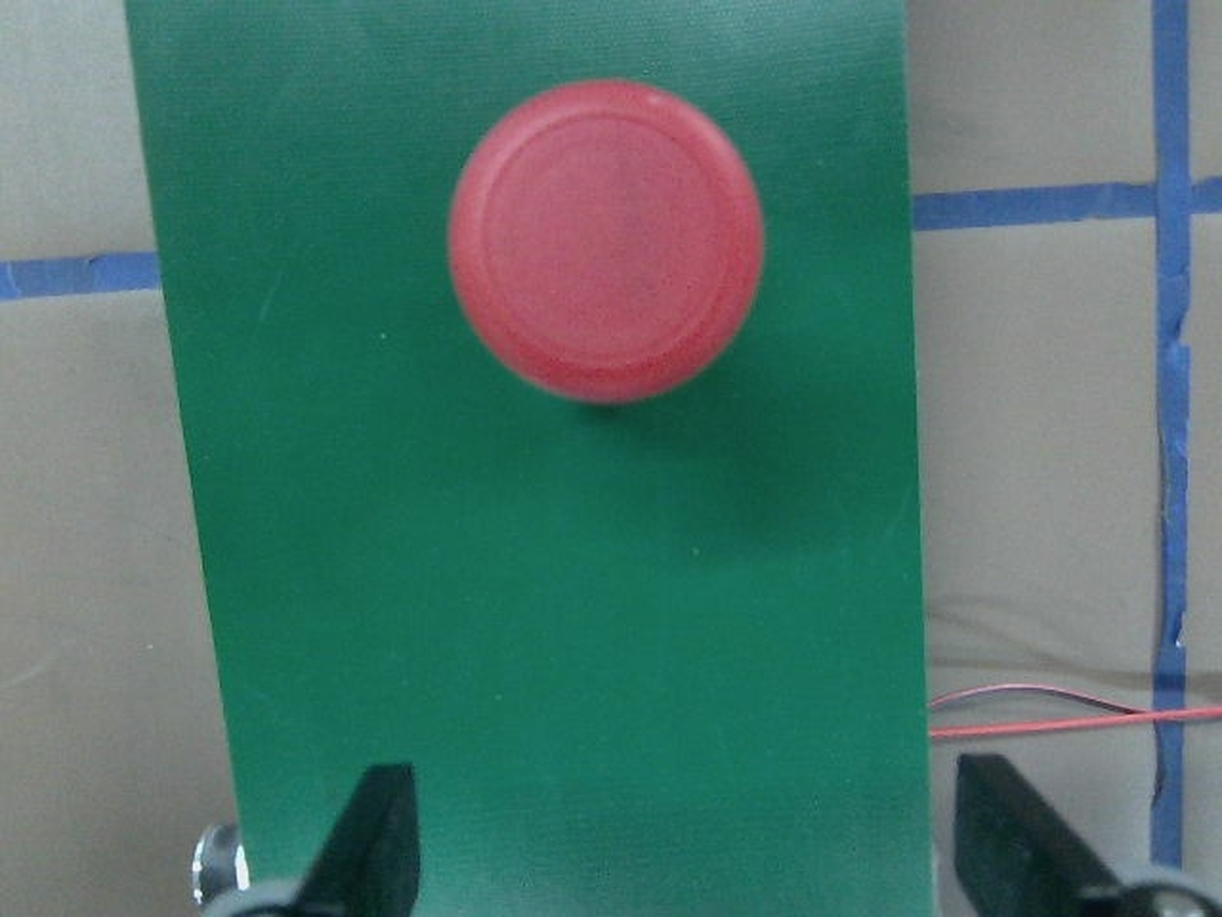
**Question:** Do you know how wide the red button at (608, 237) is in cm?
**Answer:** 4.9 centimetres.

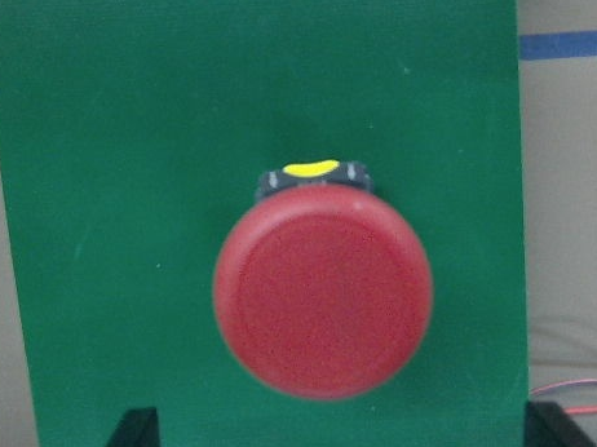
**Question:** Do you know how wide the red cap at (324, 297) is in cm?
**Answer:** 5.2 centimetres.

